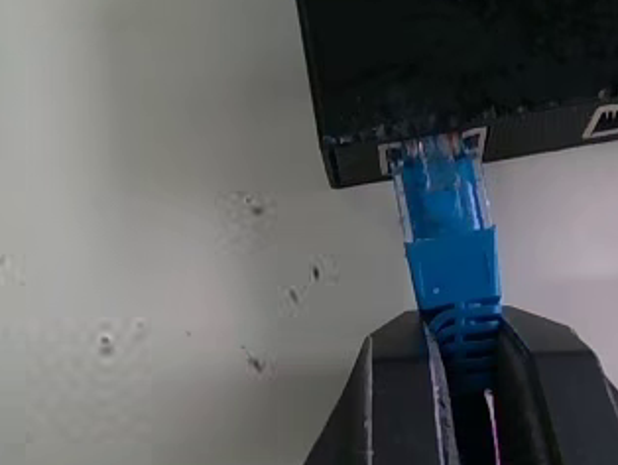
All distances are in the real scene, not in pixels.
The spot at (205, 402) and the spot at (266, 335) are 12 mm apart.
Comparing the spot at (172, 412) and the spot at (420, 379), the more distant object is the spot at (172, 412).
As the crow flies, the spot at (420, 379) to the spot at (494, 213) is 35 mm.
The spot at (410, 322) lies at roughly 93 mm from the camera.
